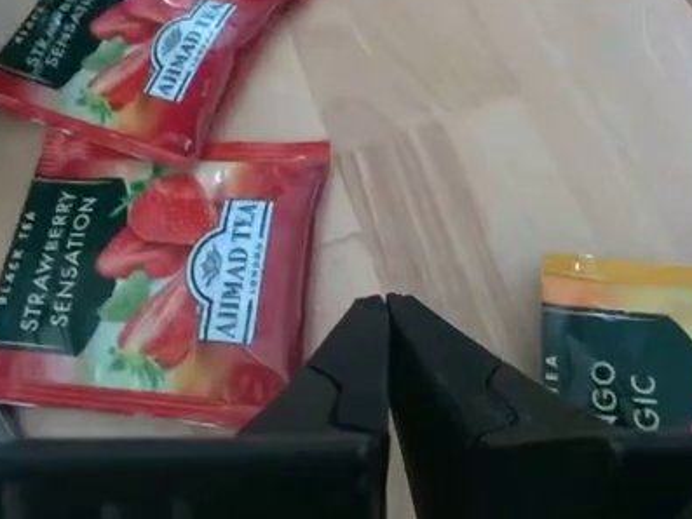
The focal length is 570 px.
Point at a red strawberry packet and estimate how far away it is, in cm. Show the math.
Position in the image: (145, 319)
Endpoints: (132, 413), (158, 165)
Span in the image = sqrt((158 - 132)^2 + (413 - 165)^2) = 249 px
True span: about 5.8 cm
Distance from the camera = focal length * true span / span in the image = 570 * 5.8 / 249 = 13.3 cm
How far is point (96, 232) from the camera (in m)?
0.136
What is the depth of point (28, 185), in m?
0.147
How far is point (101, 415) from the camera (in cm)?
12.1
